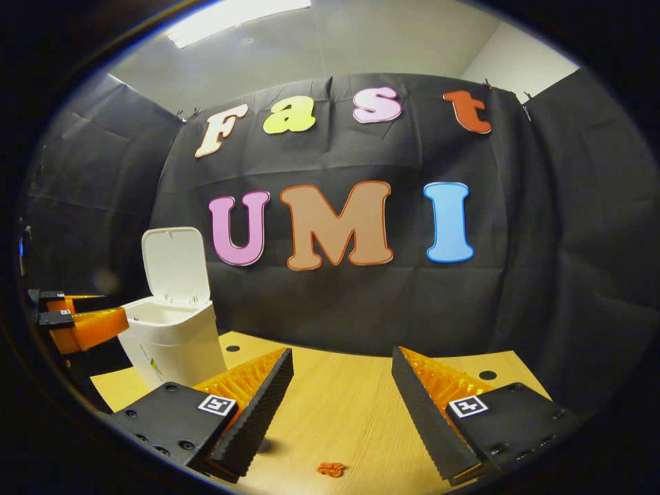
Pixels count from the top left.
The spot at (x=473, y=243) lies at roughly 23.1 inches from the camera.
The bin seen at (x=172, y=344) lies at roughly 10.1 inches from the camera.
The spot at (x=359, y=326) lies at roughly 26.6 inches from the camera.
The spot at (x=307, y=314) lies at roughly 28.4 inches from the camera.
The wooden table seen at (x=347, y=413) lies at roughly 13.8 inches from the camera.
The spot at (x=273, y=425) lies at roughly 11.8 inches from the camera.
